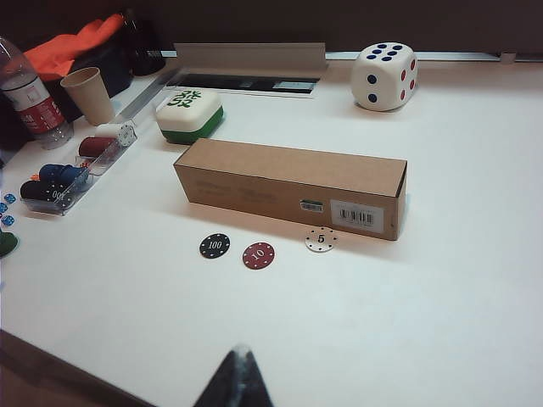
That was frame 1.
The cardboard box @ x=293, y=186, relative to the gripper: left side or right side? Confirmed: right.
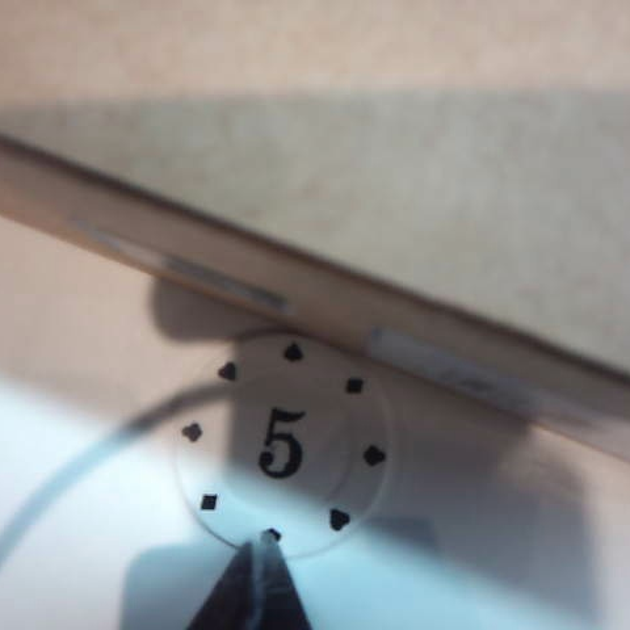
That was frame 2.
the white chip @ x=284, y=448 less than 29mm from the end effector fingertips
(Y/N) Y.
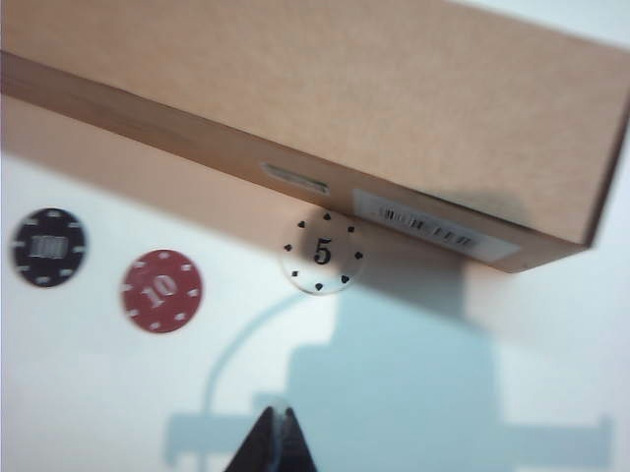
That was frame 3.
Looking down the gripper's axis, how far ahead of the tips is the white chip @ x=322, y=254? About 106mm.
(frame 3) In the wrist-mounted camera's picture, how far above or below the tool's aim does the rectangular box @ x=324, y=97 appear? 45mm up in the wrist view.
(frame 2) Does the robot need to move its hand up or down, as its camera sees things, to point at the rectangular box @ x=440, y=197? Up, toward the rectangular box @ x=440, y=197.
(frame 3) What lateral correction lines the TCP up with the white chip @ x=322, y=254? Should be 7mm to the right.
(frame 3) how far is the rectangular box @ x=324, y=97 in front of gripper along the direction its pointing Looks like 82mm.
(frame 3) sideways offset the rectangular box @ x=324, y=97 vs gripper Something like 8mm to the right.
